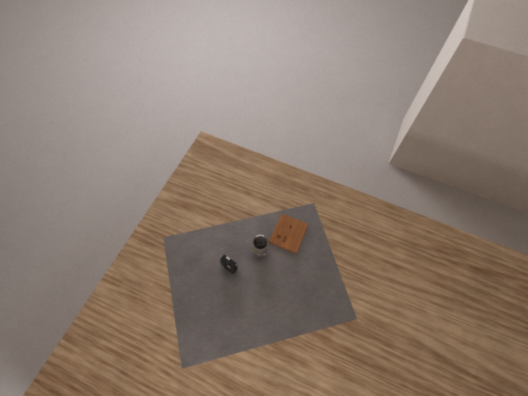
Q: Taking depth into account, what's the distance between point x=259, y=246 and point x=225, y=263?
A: Approximately 12 centimeters
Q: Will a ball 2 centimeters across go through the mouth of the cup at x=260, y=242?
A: Yes
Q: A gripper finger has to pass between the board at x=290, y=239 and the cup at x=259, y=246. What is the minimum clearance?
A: Approximately 1 centimeter
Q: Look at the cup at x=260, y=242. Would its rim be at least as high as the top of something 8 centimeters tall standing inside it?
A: No
